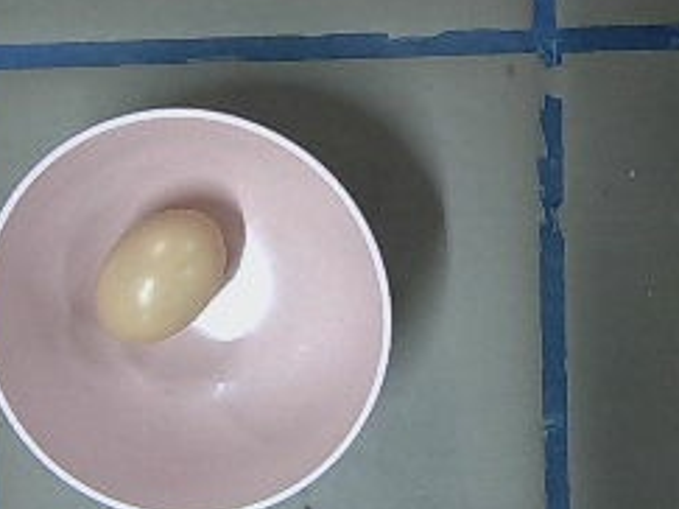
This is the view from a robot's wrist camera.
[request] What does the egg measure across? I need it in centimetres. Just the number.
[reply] 4
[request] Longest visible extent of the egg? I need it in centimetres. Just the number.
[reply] 6
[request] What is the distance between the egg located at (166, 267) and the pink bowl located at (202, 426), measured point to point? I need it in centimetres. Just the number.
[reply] 7
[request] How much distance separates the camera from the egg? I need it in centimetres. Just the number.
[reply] 49
